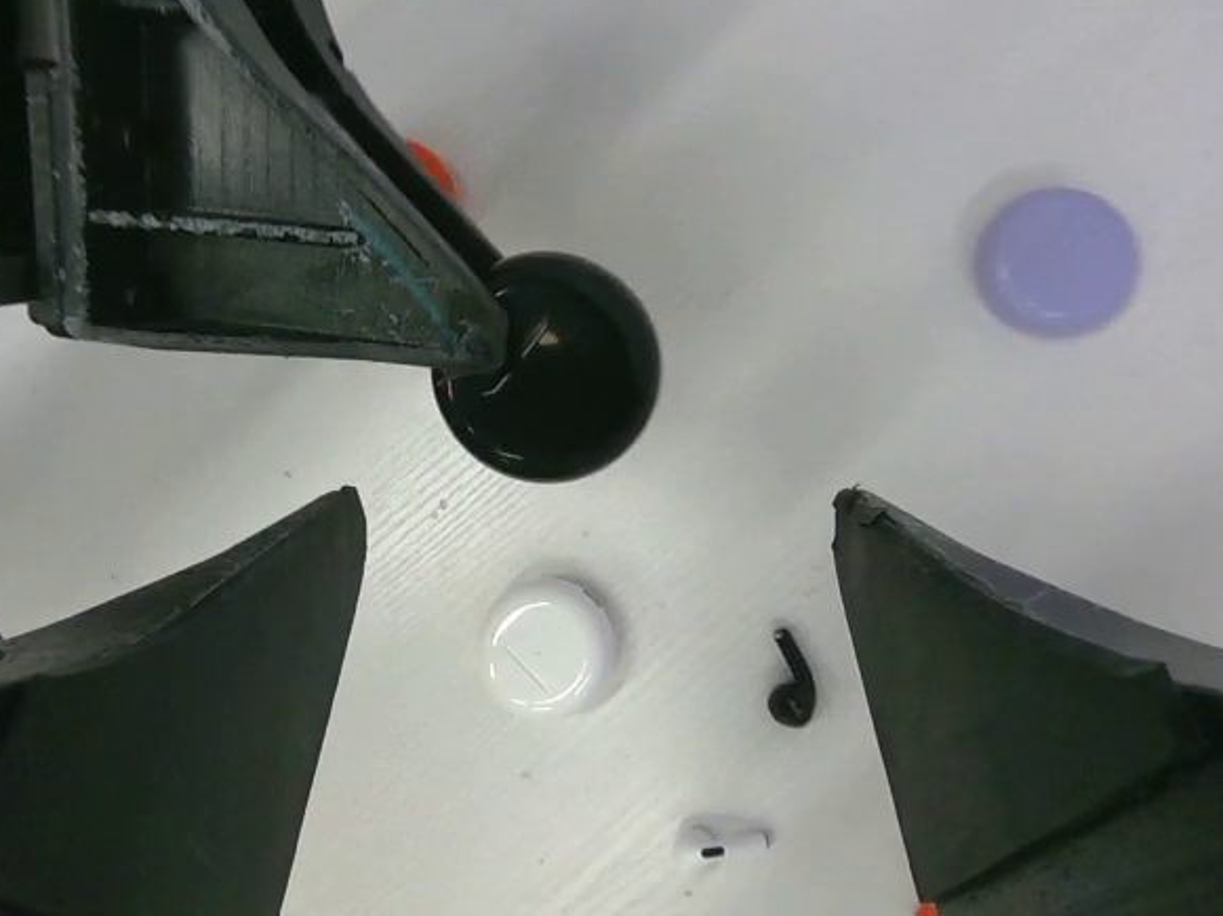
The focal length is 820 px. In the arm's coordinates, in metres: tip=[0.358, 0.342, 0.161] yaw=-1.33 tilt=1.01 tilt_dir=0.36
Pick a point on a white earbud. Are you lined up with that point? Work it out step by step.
White earbud: pixel (699, 847)
Spot straight below the gripper: (681, 507)
Gap right in the picture ≈ 0.007 m
Gap up in the picture ≈ -0.115 m
Picture right, in the arm's axes = (cos(yaw), sin(yaw)) = (cos(-1.33), sin(-1.33)) = (0.238, -0.971)
Picture up, in the arm's axes = (-sin(yaw), cos(yaw)) = (0.971, 0.238)
Move = gap right * picture right + gap up * picture up = 0.007 * (0.238, -0.971) + (-0.115) * (0.971, 0.238) = (-0.110, -0.034) m
Target = tip + move = (0.358, 0.342) + (-0.110, -0.034) = (0.248, 0.308) m
Length of the move = sqrt((-0.110)^2 + (-0.034)^2) = 0.115 m
Lined up (within 0.02 m)? 0.115 >= 0.02, so no
